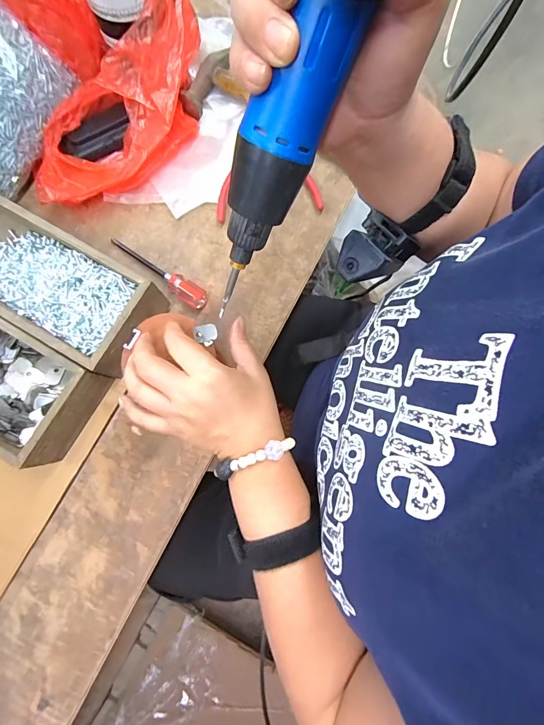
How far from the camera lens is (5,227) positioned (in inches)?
15.29

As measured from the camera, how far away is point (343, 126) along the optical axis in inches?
6.70

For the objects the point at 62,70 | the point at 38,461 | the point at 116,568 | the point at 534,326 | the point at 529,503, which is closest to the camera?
the point at 529,503

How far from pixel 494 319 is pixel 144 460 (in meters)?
0.341

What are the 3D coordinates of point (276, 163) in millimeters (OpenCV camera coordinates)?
(2, -91, 156)

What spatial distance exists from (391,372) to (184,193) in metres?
0.351

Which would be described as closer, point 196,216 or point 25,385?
point 25,385

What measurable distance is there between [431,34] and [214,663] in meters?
1.046

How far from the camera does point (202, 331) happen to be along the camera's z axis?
289 millimetres

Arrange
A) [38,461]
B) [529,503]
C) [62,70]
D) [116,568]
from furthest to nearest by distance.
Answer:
[62,70]
[116,568]
[38,461]
[529,503]

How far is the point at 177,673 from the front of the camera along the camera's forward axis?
2.492ft

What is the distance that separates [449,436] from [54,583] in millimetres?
401

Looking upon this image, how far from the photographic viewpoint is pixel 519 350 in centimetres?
13.7

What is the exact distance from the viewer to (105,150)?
410 millimetres

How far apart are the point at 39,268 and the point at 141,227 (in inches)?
4.80

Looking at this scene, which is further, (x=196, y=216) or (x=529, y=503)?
(x=196, y=216)

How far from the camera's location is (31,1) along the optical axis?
36.0 cm

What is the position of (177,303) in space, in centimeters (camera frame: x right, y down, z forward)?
(-11.0, -6.8, 39.5)

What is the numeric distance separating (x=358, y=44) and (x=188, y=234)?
30.3 cm

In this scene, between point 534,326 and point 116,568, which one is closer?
point 534,326

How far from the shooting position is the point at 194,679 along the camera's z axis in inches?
30.33

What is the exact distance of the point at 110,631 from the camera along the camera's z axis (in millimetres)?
332

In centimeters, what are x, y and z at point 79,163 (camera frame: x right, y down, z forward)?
(-22.2, -23.0, 39.5)
